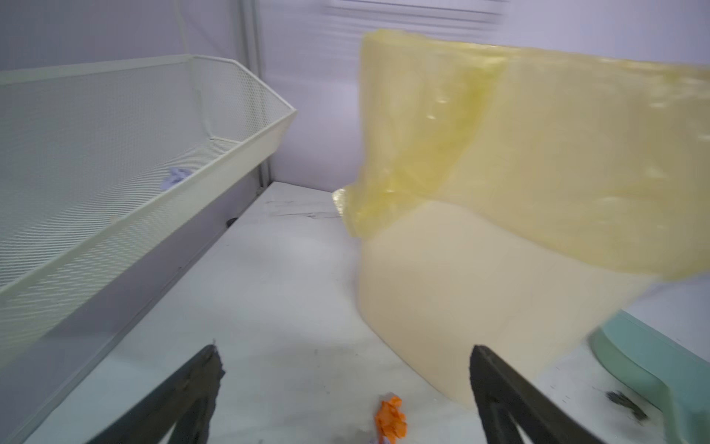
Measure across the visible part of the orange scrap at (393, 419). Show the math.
Actual size: about 2.8 cm
Edge pixels: (375, 424), (405, 417)
Size in the image = sqrt((405 - 375)^2 + (424 - 417)^2) = 31 px
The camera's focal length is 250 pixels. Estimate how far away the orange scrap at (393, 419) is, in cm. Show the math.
Distance from the camera = focal length * actual size / size in the image = 250 * 2.8 / 31 = 22.6 cm
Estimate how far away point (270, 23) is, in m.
0.42
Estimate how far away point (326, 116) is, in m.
0.48
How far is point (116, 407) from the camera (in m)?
0.23
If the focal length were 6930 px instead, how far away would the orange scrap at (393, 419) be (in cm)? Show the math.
Distance from the camera = focal length * actual size / size in the image = 6930 * 2.8 / 31 = 625.9 cm
